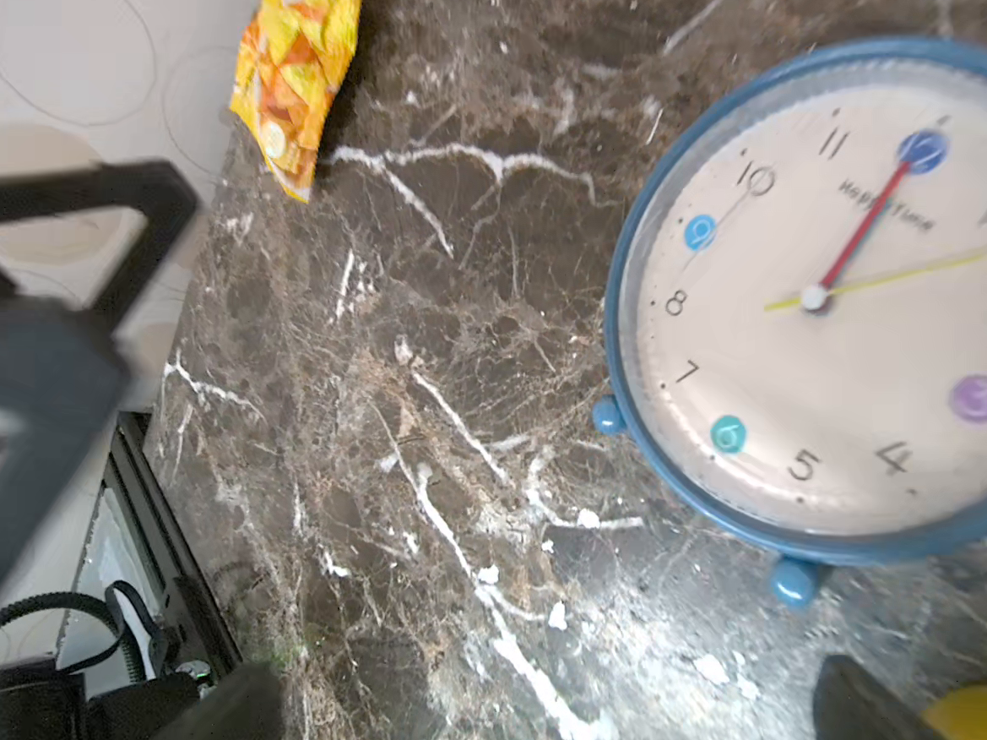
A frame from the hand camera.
Q: Tell me which way, left or right, the TCP should go for the round blue-rimmed clock. Format: JSON
A: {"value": "right"}
Q: How far ahead of the fingertips is the round blue-rimmed clock, measured along the gripper's pointing direction? (Unit: m) Format: JSON
A: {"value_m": 0.073}
